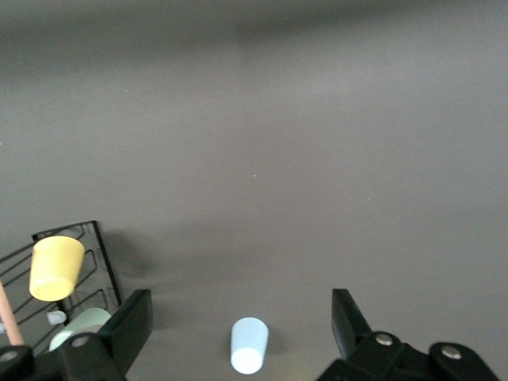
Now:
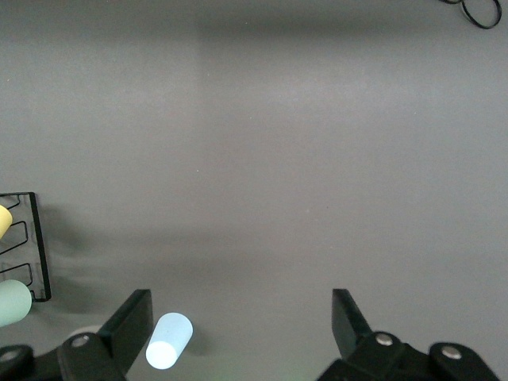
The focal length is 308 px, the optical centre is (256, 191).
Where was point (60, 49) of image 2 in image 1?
[102, 75]
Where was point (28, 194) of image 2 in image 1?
[90, 223]
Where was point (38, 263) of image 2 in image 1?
[110, 288]
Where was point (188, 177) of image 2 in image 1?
[245, 183]
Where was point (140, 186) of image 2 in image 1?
[198, 199]
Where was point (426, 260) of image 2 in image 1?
[497, 231]
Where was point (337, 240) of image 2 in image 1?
[403, 223]
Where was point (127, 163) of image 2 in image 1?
[183, 178]
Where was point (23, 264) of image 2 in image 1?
[97, 291]
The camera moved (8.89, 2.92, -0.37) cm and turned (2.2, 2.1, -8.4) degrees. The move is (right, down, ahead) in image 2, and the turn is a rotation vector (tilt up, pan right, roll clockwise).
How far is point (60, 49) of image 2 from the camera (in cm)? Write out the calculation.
Same point in image 1: (102, 75)
Lens distortion: small
Without the rotation = (102, 75) rotated by (-2.2, -2.1, 8.4) degrees = (108, 64)
Disparity in x = 108 - 60 = 48 px
Pixels from centre = 108 - 256 = -148 px
Depth = (focal length * move right - pixels from centre * move ahead) / disparity = (308 * 8.89 - (-148) * (-0.37)) / 48 = (2738.12 - 54.76) / 48 = 2683.36 / 48 = 55.9 cm
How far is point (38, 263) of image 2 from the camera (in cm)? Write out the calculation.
Same point in image 1: (110, 288)
Lens distortion: small
Without the rotation = (110, 288) rotated by (-2.2, -2.1, 8.4) degrees = (80, 279)
Disparity in x = 80 - 38 = 42 px
Pixels from centre = 80 - 256 = -176 px
Depth = (focal length * move right - pixels from centre * move ahead) / disparity = (308 * 8.89 - (-176) * (-0.37)) / 42 = (2738.12 - 65.12) / 42 = 2673 / 42 = 63.6 cm
